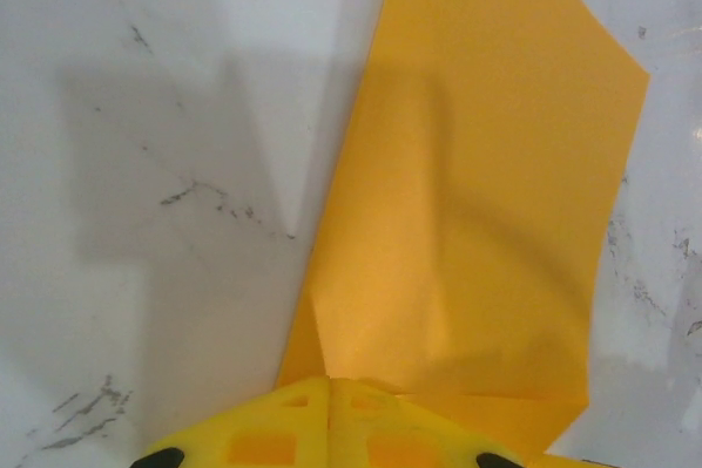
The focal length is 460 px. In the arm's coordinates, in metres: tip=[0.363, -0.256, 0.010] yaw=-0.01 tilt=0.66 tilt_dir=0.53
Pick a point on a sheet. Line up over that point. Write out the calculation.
Sheet: at (479, 216)
Spot straight below the gripper: (329, 403)
Error right in the picture ≈ 0.041 m
Error up in the picture ≈ 0.037 m
Picture right, in the arm's axes = (cos(yaw), sin(yaw)) = (cos(-0.01), sin(-0.01)) = (1.000, -0.010)
Picture up, in the arm's axes = (-sin(yaw), cos(yaw)) = (0.010, 1.000)
Move = error right * picture right + error up * picture up = 0.041 * (1.000, -0.010) + 0.037 * (0.010, 1.000) = (0.041, 0.037) m
Goal = tip + move = (0.363, -0.256) + (0.041, 0.037) = (0.404, -0.219) m
Length of the move = sqrt(0.041^2 + 0.037^2) = 0.055 m
Lined up before moving (within 0.02 m)? 0.055 >= 0.02, so no
